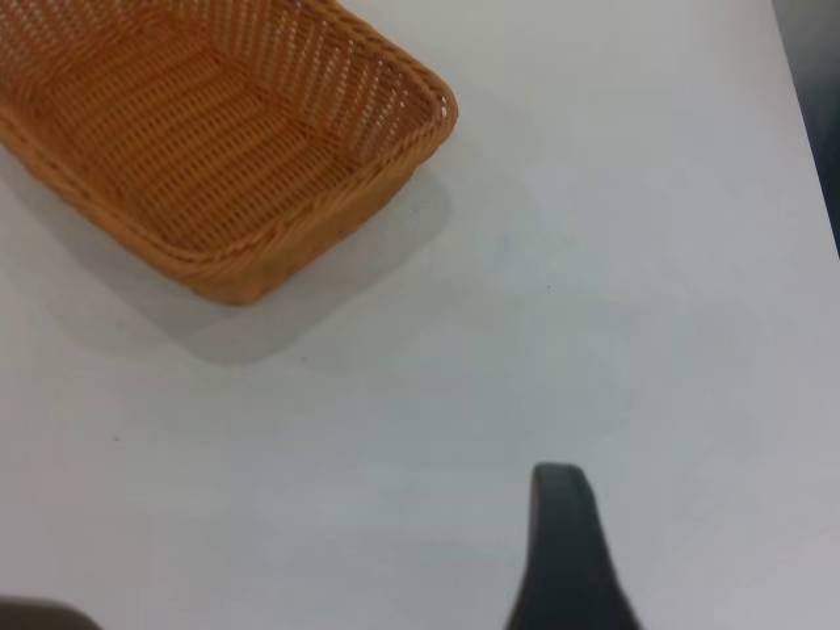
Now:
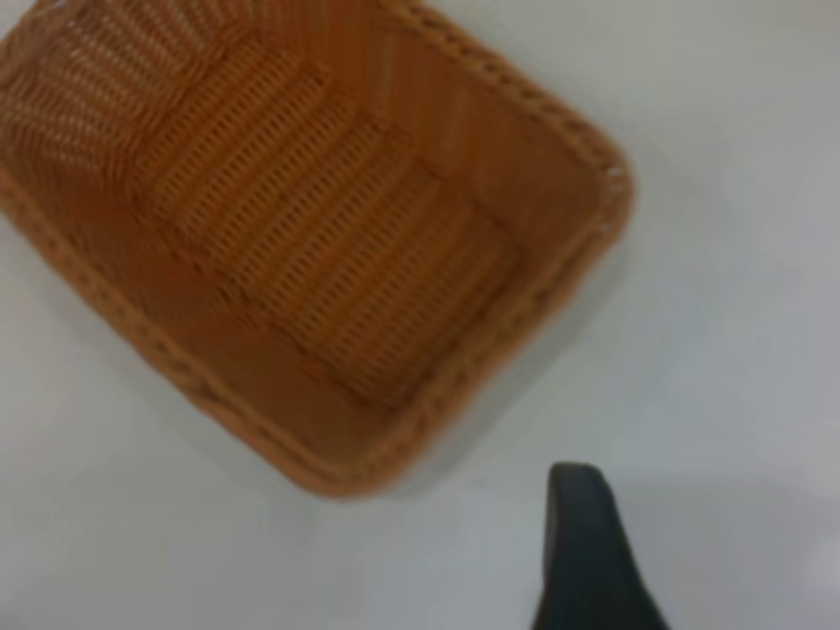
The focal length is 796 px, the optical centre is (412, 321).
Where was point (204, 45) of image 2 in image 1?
[124, 18]
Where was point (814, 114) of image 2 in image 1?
[591, 143]
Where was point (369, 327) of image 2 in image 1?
[232, 232]
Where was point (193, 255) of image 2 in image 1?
[82, 161]
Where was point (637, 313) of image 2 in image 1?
[453, 252]
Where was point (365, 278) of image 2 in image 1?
[234, 197]
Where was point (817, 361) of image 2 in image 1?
[584, 297]
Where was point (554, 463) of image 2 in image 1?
[376, 350]
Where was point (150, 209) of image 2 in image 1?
[50, 123]
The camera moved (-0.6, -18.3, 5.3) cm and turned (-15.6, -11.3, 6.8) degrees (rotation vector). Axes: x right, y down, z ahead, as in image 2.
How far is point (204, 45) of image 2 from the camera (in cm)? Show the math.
Match in image 1: (124, 18)
Lens distortion: small
Corrected for the turn = (124, 18) rotated by (15.6, 11.3, -6.8) degrees = (214, -205)
Parallax in y = -205 - 45 = -250 px
Pixels from centre = -205 - 321 = -526 px
Depth = (focal length * move down - pixels from centre * move ahead) / parallax = (796 * (-18.3) - (-526) * 5.3) / (-250) = (-14566.8 - (-2787.8)) / (-250) = -11779 / (-250) = 47.1 cm
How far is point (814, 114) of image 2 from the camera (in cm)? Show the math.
Match in image 1: (591, 143)
Lens distortion: small
Corrected for the turn = (591, 143) rotated by (15.6, 11.3, -6.8) degrees = (757, -164)
Parallax in y = -164 - 114 = -278 px
Pixels from centre = -164 - 321 = -485 px
Depth = (focal length * move down - pixels from centre * move ahead) / parallax = (796 * (-18.3) - (-485) * 5.3) / (-278) = (-14566.8 - (-2570.5)) / (-278) = -11996.3 / (-278) = 43.2 cm
